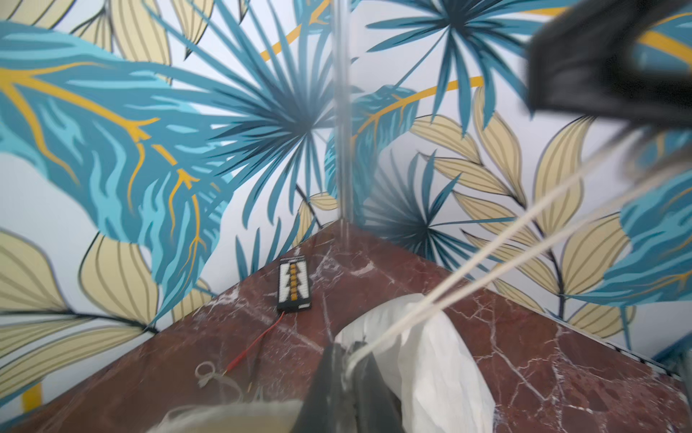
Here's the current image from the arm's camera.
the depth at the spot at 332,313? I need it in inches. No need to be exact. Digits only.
19
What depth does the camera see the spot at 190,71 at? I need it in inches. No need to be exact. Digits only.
15
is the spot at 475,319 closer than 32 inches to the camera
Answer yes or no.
Yes.
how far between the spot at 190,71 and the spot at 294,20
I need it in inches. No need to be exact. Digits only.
10
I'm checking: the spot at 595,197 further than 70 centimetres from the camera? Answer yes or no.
No.
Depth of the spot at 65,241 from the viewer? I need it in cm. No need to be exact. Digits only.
33
